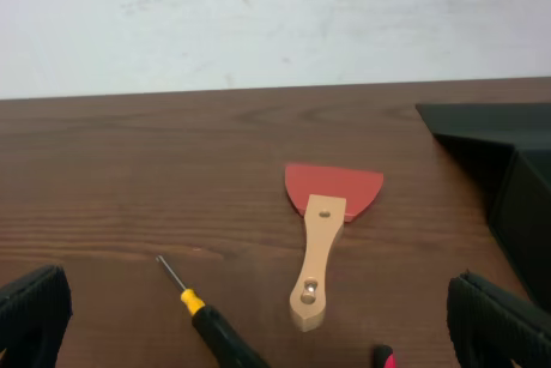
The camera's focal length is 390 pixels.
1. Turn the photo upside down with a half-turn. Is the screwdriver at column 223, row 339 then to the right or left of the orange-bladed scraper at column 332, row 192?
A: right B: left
A
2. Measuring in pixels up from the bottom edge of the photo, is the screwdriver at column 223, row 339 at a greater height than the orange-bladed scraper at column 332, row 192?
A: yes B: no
B
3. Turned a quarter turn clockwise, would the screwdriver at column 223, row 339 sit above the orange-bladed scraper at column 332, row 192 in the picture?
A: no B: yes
B
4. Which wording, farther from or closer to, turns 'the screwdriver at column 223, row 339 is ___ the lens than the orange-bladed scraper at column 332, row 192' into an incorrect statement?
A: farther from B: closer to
A
